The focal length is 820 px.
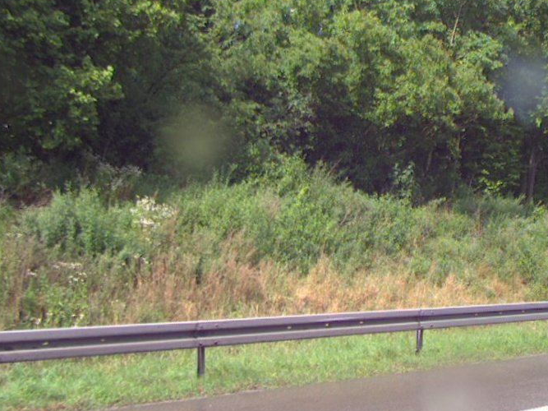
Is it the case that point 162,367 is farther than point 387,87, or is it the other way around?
point 387,87

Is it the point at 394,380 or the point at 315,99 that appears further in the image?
the point at 315,99

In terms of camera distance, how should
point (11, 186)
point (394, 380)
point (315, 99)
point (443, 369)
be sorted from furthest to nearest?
point (315, 99) > point (11, 186) > point (443, 369) > point (394, 380)

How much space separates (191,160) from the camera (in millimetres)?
17636

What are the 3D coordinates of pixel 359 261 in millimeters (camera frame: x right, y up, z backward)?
(1834, -1168, -17415)

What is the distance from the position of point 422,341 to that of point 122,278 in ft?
16.8

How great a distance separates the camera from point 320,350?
12.8 metres

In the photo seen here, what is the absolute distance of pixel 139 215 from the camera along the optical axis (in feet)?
48.7

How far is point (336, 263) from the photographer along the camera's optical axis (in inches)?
670

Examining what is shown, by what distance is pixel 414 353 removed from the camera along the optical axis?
11.9 m

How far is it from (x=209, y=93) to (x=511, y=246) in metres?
8.51

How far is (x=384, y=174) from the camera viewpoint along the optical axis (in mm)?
23150

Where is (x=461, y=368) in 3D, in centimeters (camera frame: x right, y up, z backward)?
(260, -217, -1116)

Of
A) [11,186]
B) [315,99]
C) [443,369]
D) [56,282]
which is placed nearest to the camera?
[443,369]

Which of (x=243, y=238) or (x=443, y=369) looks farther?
(x=243, y=238)

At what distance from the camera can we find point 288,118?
65.4 feet

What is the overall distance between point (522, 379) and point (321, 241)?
7.72 metres

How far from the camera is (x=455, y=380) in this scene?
970cm

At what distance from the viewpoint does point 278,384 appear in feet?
31.3

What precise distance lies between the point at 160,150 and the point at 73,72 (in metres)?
3.46

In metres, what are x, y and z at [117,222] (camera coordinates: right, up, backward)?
(-2.61, -0.28, -13.76)

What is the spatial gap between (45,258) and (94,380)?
398 cm

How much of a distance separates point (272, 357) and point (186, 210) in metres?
5.14
